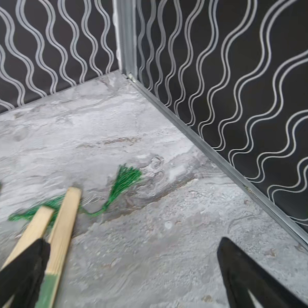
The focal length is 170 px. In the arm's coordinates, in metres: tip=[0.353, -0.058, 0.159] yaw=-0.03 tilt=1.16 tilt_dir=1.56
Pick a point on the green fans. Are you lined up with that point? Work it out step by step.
Green fans: pixel (59, 234)
Going straight down, the gripper lands at: (140, 280)
Error right in the picture ~ -0.107 m
Error up in the picture ~ 0.047 m
Picture right, in the arm's axes = (cos(yaw), sin(yaw)) = (cos(-0.03), sin(-0.03)) = (1.000, -0.030)
Picture up, in the arm's axes = (-sin(yaw), cos(yaw)) = (0.030, 1.000)
Move = error right * picture right + error up * picture up = -0.107 * (1.000, -0.030) + 0.047 * (0.030, 1.000) = (-0.106, 0.050) m
Target = tip + move = (0.353, -0.058) + (-0.106, 0.050) = (0.247, -0.008) m
Distance to move = sqrt((-0.106)**2 + 0.050**2) = 0.117 m
Lined up (within 0.02 m)? 0.117 >= 0.02, so no
